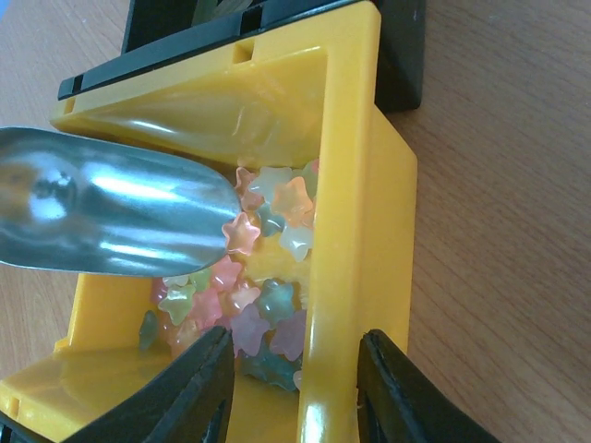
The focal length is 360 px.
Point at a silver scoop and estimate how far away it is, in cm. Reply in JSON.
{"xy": [90, 207], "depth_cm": 13.9}
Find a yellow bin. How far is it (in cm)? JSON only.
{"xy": [280, 97], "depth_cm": 10.5}
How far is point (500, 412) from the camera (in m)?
0.114
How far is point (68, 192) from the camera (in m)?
0.139
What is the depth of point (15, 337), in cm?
29.4
